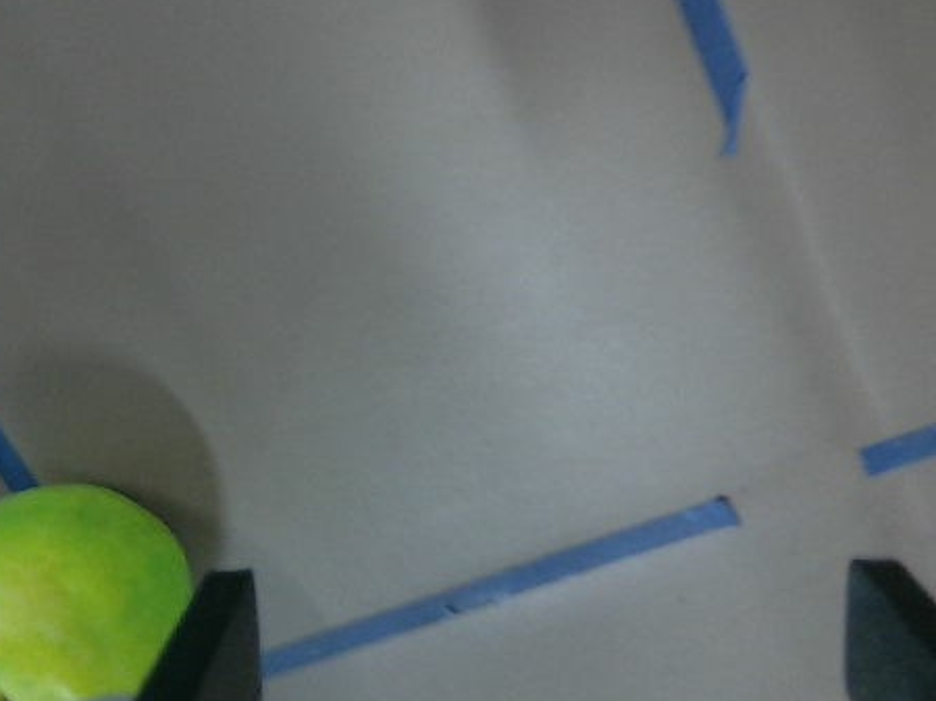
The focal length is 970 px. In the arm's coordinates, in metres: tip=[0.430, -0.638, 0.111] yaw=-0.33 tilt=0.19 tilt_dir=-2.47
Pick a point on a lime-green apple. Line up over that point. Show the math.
Lime-green apple: at (46, 604)
Spot straight below the gripper: (560, 336)
Error right in the picture ≈ -0.128 m
Error up in the picture ≈ -0.055 m
Picture right, in the arm's axes = (cos(yaw), sin(yaw)) = (cos(-0.33), sin(-0.33)) = (0.946, -0.324)
Picture up, in the arm's axes = (-sin(yaw), cos(yaw)) = (0.324, 0.946)
Move = error right × picture right + error up × picture up = -0.128 × (0.946, -0.324) + (-0.055) × (0.324, 0.946) = (-0.139, -0.011) m
Target = tip + move = (0.430, -0.638) + (-0.139, -0.011) = (0.291, -0.649) m
Length of the move = √((-0.139)² + (-0.011)²) = 0.139 m
Lined up to begin with (within 0.02 m)? 0.139 ≥ 0.02, so no
